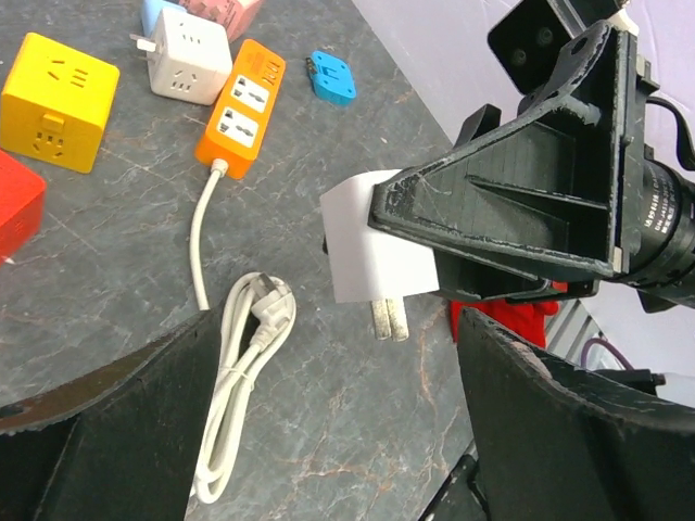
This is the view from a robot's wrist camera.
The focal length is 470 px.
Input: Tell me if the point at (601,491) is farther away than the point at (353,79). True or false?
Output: False
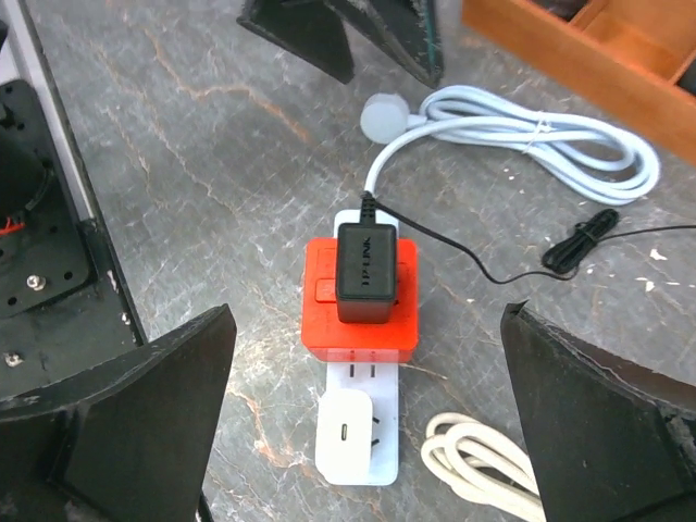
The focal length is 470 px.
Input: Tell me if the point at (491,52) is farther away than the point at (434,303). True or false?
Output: True
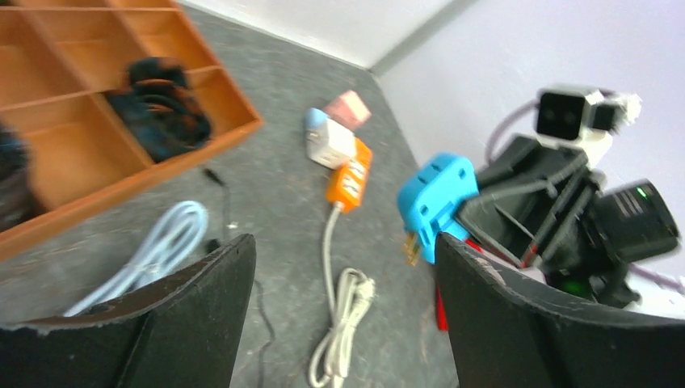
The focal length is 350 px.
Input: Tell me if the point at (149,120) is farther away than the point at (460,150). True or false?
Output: False
